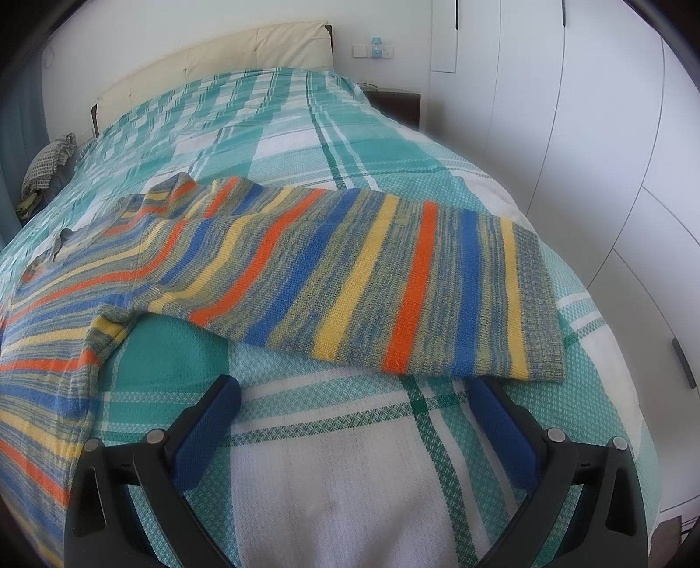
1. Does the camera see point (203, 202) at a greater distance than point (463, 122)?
No.
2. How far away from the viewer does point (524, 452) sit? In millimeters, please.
55
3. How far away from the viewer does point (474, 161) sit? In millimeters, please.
1152
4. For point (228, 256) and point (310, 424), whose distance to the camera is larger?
point (228, 256)
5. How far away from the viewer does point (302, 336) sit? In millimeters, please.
108
